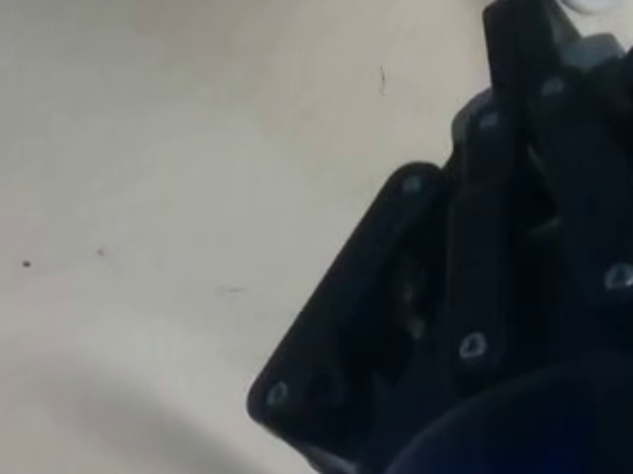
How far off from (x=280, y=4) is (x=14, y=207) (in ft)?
0.500

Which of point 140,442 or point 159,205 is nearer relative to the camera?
point 159,205

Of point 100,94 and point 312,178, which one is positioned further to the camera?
point 312,178

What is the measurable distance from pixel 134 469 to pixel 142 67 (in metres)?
0.211

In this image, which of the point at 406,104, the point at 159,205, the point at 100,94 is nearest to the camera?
the point at 100,94

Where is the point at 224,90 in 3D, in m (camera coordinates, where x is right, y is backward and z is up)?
(-0.043, -0.550, 0.069)

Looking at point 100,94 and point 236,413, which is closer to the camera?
point 100,94

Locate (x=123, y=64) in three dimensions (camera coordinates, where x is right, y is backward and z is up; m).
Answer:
(-0.086, -0.522, 0.077)

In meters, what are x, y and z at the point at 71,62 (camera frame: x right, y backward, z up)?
(-0.106, -0.511, 0.076)

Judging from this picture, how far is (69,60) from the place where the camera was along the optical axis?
20.09 inches

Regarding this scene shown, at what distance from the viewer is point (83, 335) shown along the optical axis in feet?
1.852

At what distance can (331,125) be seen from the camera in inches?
23.02

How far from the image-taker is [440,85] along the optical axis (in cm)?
60.6

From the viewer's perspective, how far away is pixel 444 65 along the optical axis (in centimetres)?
60.3

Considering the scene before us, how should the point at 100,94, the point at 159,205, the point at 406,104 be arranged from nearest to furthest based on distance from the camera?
the point at 100,94 → the point at 159,205 → the point at 406,104

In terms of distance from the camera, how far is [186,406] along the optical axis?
1.996ft

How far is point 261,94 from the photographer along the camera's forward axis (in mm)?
560

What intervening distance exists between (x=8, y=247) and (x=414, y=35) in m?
0.222

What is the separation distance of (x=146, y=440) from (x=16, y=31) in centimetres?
22.2

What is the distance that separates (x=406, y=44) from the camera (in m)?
0.587

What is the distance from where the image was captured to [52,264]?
1.783ft

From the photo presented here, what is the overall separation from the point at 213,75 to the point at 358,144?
0.092 metres

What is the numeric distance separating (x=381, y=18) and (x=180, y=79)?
0.108m
